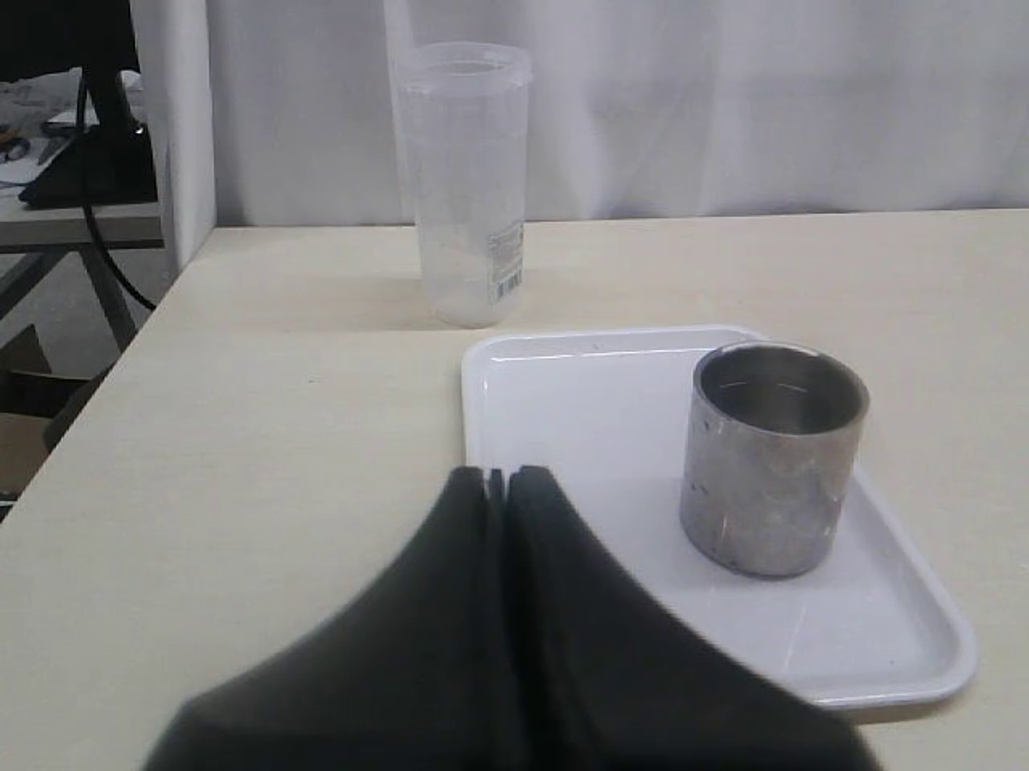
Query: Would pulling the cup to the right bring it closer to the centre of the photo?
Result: no
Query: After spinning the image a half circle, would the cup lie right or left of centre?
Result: left
